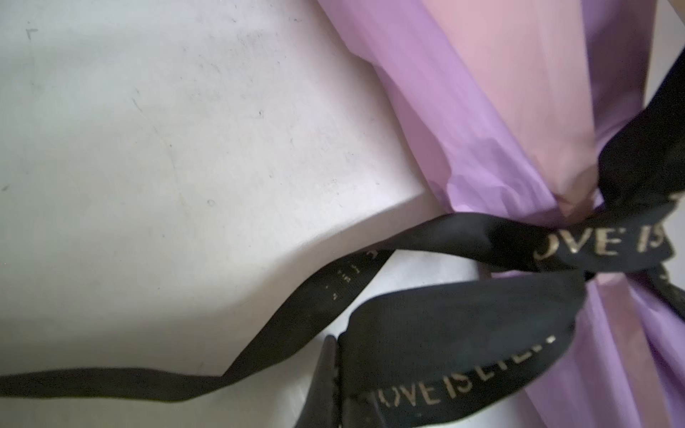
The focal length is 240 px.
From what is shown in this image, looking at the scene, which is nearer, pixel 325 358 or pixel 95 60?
pixel 325 358

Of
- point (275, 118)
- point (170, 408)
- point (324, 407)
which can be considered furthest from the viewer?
point (275, 118)

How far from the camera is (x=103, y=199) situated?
10.5 cm

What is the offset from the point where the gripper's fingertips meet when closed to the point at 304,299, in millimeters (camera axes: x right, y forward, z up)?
(-16, 16, 14)

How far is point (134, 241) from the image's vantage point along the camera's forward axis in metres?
0.104

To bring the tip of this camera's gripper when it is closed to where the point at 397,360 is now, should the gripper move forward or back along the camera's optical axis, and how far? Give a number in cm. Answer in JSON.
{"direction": "back", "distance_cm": 2.6}

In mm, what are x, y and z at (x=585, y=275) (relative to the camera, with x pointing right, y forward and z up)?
(91, 89, -22)

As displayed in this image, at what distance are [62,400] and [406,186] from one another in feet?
0.561

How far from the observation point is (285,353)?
0.344ft

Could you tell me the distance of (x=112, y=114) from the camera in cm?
11.2

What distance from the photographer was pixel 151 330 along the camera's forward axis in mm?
100

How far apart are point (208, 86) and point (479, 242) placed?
0.150 meters

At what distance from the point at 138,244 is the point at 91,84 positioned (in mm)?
76

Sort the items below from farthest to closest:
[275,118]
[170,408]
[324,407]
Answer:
[275,118] > [170,408] > [324,407]

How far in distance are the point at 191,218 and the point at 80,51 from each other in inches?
3.69

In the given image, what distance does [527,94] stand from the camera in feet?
0.308

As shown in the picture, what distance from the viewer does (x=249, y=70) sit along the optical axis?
0.133 meters

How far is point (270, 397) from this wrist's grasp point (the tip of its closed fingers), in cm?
4.2

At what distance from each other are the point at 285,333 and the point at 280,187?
6.5cm

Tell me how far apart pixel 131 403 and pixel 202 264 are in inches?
2.14

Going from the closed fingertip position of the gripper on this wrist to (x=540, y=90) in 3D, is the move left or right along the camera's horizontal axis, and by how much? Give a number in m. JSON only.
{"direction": "right", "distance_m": 0.079}

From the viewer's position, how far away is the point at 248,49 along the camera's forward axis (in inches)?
5.37

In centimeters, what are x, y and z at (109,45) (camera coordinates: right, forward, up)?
(-11.6, 11.9, 7.9)

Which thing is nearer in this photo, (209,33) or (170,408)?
(170,408)

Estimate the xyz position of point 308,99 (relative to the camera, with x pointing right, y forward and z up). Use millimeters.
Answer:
(-19, 137, 61)

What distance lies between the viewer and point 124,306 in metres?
0.099

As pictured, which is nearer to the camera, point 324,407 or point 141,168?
point 324,407
